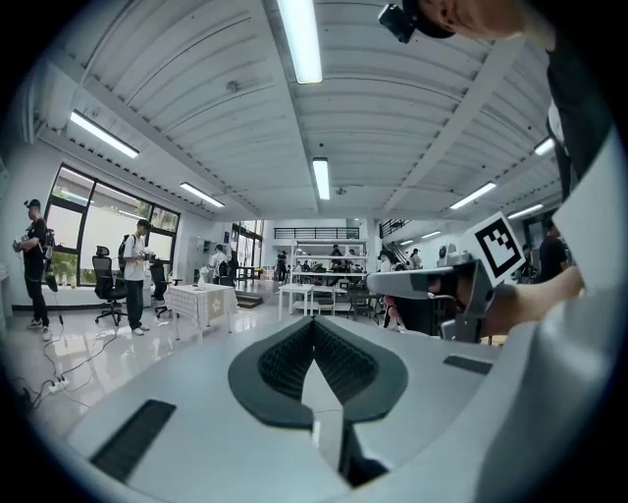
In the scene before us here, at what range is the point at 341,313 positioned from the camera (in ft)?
10.567

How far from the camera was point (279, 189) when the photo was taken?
296.0 cm

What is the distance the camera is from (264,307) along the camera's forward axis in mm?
3582

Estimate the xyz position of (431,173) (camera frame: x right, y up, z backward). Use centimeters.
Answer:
(212.2, 134.4, -206.2)

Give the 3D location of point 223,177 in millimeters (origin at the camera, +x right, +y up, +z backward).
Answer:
(-1727, 1365, -2428)

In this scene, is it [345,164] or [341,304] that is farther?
[341,304]

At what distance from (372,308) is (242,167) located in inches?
139.24

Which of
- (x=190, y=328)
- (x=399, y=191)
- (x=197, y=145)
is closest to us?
(x=197, y=145)

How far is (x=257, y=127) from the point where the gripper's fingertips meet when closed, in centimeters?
214.1

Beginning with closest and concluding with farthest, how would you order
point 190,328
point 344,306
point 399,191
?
point 190,328, point 399,191, point 344,306

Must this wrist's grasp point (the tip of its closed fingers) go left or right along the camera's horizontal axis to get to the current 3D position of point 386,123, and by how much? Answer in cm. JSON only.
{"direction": "right", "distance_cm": 85.0}

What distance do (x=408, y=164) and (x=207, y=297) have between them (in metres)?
3.521

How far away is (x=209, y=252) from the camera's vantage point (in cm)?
389.1

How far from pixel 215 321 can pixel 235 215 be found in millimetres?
3116

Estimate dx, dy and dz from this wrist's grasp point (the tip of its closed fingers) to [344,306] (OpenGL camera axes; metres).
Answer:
(0.760, -1.341, -3.262)

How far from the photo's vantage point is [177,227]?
3157 millimetres

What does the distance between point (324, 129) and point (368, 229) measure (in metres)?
2.796

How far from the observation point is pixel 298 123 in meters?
1.296

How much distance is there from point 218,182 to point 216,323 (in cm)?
267.7

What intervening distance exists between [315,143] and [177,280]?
3.559 metres

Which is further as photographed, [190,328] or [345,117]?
[190,328]

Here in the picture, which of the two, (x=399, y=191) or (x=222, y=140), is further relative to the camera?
(x=399, y=191)

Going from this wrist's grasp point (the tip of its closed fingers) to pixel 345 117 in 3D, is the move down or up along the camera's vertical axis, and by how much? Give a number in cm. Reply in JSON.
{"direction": "up", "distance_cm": 152.9}

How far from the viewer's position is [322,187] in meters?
2.302

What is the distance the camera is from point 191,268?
3241 mm

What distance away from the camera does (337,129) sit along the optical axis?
1501 mm

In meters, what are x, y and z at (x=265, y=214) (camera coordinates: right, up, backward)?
(-1.434, 1.012, -4.276)
